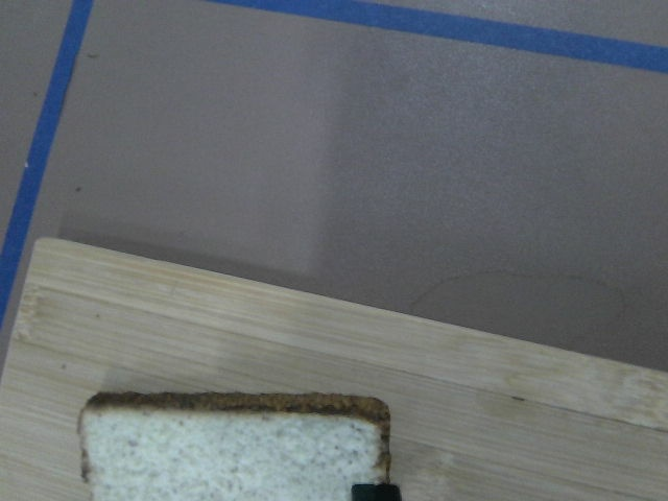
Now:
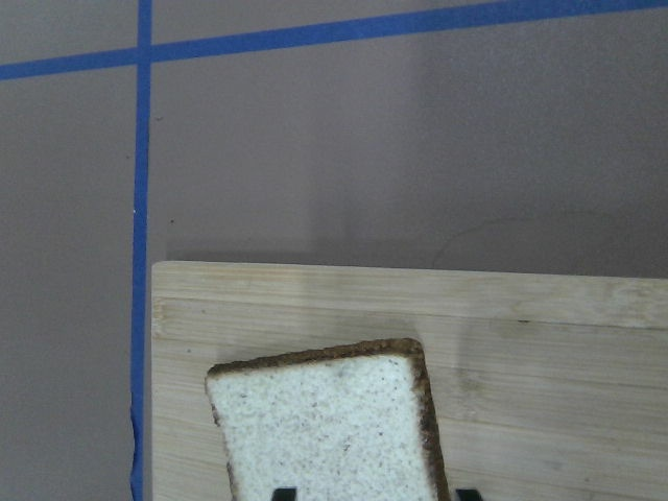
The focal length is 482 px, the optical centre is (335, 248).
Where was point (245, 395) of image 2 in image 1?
[137, 442]
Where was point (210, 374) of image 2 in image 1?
[90, 405]
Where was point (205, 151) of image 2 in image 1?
[145, 111]
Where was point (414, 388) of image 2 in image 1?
[376, 466]
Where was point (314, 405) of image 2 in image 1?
[234, 470]
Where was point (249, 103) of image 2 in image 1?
[219, 67]
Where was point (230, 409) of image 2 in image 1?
[108, 460]
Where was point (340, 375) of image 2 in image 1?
[279, 434]
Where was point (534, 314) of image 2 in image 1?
[532, 392]
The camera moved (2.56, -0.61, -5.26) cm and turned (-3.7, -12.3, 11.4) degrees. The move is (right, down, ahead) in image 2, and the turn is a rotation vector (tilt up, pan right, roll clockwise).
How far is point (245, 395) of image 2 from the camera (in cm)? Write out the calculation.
Match in image 1: (137, 442)
Lens distortion: small
With the camera's turn undone = (137, 442) rotated by (3.7, 12.3, -11.4) degrees = (288, 420)
Disparity in x = 288 - 245 = 43 px
Pixels from centre = 288 - 335 = -47 px
Depth = (focal length * move right - pixels from centre * move ahead) / disparity = (482 * 2.56 - (-47) * (-5.26)) / 43 = (1233.92 - 247.22) / 43 = 986.7 / 43 = 22.9 cm
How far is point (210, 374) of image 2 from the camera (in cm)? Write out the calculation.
Match in image 1: (90, 405)
Lens distortion: small
With the camera's turn undone = (90, 405) rotated by (3.7, 12.3, -11.4) degrees = (241, 393)
Disparity in x = 241 - 210 = 31 px
Pixels from centre = 241 - 335 = -94 px
Depth = (focal length * move right - pixels from centre * move ahead) / disparity = (482 * 2.56 - (-94) * (-5.26)) / 31 = (1233.92 - 494.44) / 31 = 739.48 / 31 = 23.9 cm
